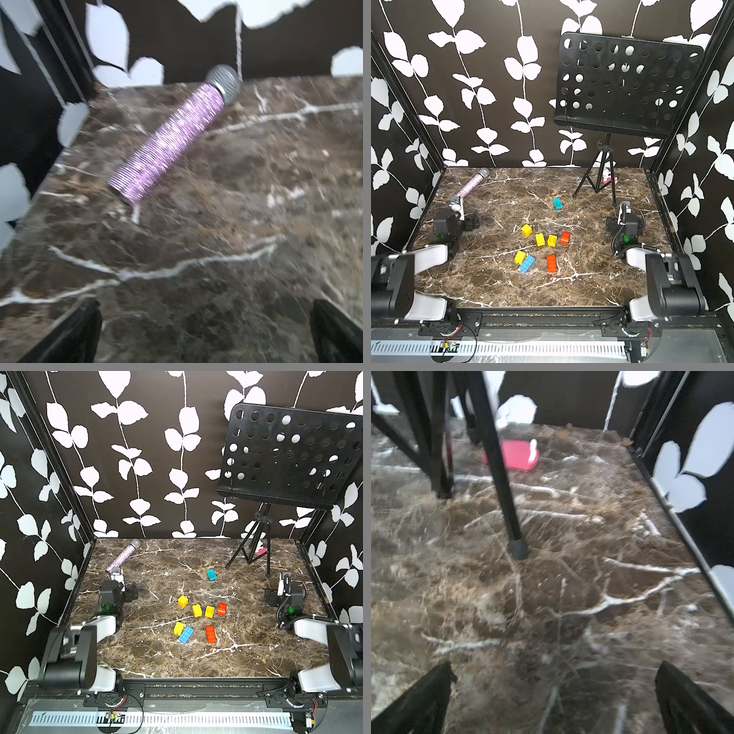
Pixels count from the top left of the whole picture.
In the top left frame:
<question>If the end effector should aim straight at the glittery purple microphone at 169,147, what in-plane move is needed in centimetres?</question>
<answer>3.7 cm to the left, 1.4 cm up.</answer>
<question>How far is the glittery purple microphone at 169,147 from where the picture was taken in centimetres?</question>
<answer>Approx. 24.8 cm.</answer>
